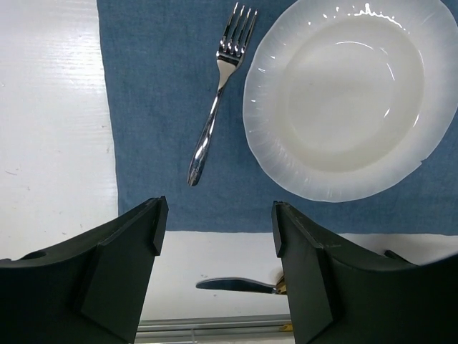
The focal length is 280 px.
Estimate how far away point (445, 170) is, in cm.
33.7
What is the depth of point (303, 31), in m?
0.241
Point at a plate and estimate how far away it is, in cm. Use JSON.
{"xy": [351, 97], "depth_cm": 28.8}
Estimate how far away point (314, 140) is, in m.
0.305
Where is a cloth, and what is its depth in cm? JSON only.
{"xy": [159, 43], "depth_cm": 26.2}
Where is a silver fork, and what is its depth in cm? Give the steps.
Location: (232, 48)
Endpoints: (187, 182), (243, 14)
Apparent span = sqrt((243 - 187)^2 + (182 - 14)^2) = 177 px
Real span: about 18.1 cm
Distance = focal length * real span / apparent span = 280 * 18.1 / 177 = 28.6 cm
